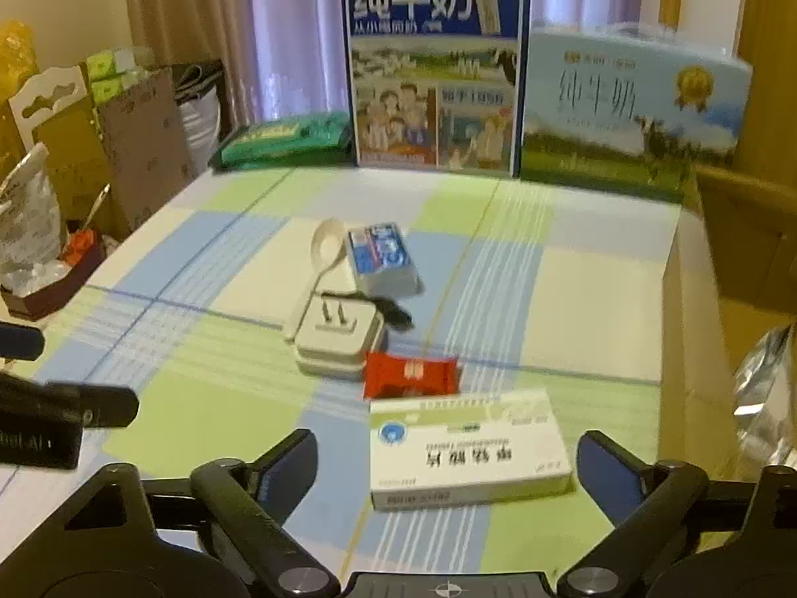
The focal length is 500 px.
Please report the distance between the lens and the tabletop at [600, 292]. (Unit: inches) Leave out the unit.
17.7
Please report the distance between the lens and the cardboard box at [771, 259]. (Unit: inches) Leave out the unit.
15.4
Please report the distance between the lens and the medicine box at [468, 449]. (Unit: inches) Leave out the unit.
11.6
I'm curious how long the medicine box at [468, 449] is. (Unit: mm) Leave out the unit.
120
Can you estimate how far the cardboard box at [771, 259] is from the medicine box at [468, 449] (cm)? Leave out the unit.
33.6
